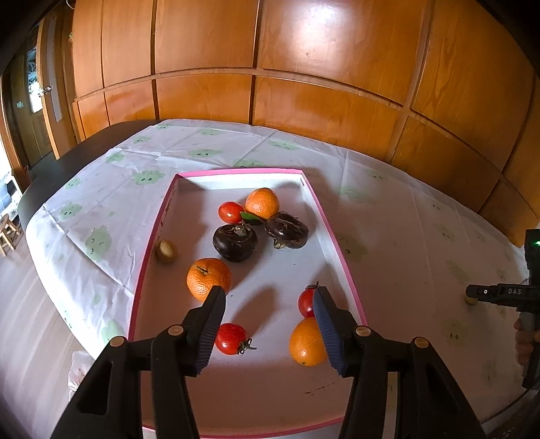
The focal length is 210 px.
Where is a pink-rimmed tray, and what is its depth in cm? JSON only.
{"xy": [255, 393], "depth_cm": 12.6}
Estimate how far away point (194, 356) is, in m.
0.065
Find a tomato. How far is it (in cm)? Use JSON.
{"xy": [229, 211], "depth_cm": 23.2}
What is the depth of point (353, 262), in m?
0.226
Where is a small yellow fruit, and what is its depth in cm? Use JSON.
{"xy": [165, 250], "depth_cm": 18.4}
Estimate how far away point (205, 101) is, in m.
0.504
